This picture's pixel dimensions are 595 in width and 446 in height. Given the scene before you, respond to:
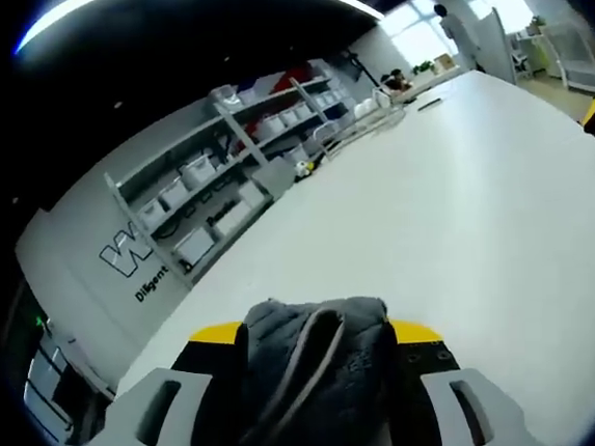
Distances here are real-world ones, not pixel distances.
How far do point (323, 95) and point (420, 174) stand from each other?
3590mm

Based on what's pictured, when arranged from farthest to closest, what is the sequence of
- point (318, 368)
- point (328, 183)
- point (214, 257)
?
point (214, 257)
point (328, 183)
point (318, 368)

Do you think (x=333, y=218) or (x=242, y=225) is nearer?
(x=333, y=218)

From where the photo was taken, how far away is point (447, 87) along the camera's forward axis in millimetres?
838

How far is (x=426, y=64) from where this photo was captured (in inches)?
96.84

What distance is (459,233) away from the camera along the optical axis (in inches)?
6.38

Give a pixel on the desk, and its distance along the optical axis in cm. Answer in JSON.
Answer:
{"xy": [465, 207], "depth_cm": 17.9}

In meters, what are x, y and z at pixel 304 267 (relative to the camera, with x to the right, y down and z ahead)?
(0.011, 0.068, 0.333)

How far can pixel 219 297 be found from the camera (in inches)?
19.87

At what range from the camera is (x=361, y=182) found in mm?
480

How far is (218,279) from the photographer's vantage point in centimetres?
66.3

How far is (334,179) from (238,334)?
0.623m

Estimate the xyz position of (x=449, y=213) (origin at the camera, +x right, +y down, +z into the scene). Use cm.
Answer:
(16.1, -1.1, 19.4)

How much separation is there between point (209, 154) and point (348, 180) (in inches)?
108.64

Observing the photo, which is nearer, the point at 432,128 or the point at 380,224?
the point at 380,224

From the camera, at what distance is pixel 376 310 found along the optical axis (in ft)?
0.389

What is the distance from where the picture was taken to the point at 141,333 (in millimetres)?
1810

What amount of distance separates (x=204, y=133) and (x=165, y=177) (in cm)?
73.2
